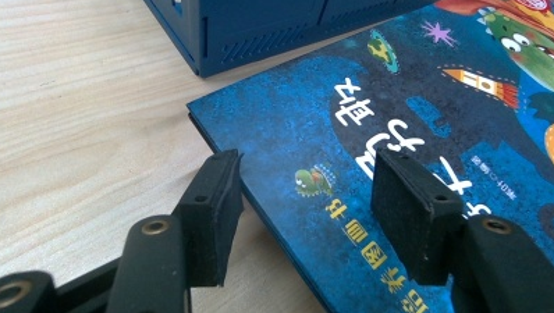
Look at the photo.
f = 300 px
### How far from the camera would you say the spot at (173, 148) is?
The range from the camera to the spot at (173, 148) is 15.1 centimeters.

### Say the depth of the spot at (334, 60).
Along the camera's viewing axis, the spot at (334, 60) is 14.5 centimeters out.

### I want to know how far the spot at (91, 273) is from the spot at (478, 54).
A straight line from the spot at (91, 273) to the spot at (478, 54) would be 20.9 centimeters long.

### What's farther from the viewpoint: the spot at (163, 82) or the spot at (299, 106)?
Comparing the spot at (163, 82) with the spot at (299, 106), the object at greater depth is the spot at (163, 82).

